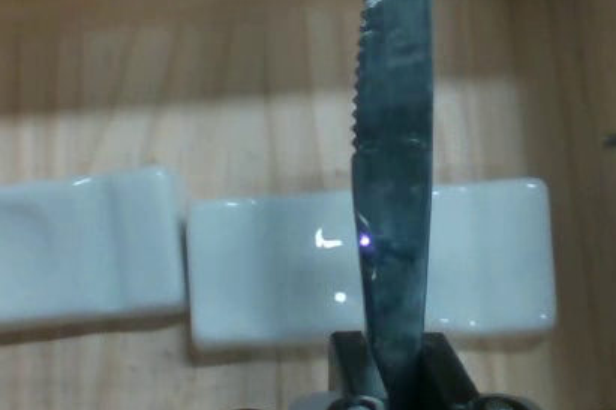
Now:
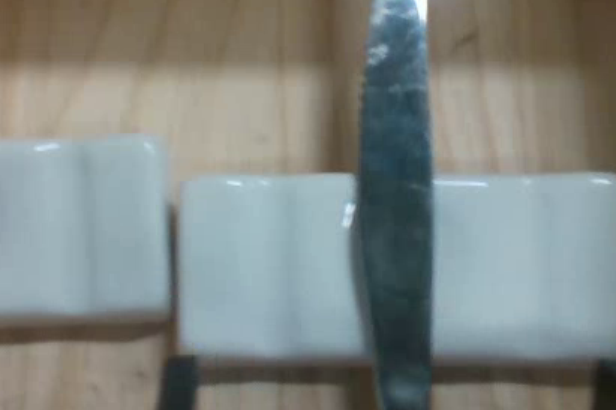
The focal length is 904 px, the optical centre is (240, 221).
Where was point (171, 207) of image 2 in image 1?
[182, 224]
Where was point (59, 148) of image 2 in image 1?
[92, 183]
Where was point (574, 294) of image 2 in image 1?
[508, 272]
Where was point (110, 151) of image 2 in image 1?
[130, 183]
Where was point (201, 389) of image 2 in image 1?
[217, 366]
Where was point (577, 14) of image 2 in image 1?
[514, 34]
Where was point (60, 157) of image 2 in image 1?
[94, 191]
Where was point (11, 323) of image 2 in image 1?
[63, 323]
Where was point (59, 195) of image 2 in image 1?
[93, 220]
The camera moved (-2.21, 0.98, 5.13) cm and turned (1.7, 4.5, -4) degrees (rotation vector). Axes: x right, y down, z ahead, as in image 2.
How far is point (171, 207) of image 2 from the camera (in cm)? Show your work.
Same point in image 1: (182, 224)
Lens distortion: small
Without the rotation = (182, 224) rotated by (-1.7, -4.5, 4) degrees = (109, 244)
Shift in x = 109 − 171 = -62 px
Pixels from centre = 109 − 240 = -131 px
Depth = (focal length × move right − pixels from centre × move ahead) / shift = (904 × (-2.21) − (-131) × 5.13) / (-62) = (-1997.84 − (-672.03)) / (-62) = -1325.81 / (-62) = 21.4 cm
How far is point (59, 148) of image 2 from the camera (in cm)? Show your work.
Same point in image 1: (92, 183)
Lens distortion: small
Without the rotation = (92, 183) rotated by (-1.7, -4.5, 4) degrees = (20, 197)
Shift in y = 197 − 148 = 49 px
Pixels from centre = 197 − 221 = -24 px
Depth = (focal length × move down − pixels from centre × move ahead) / shift = (904 × 0.98 − (-24) × 5.13) / 49 = (885.92 − (-123.12)) / 49 = 1009.04 / 49 = 20.6 cm
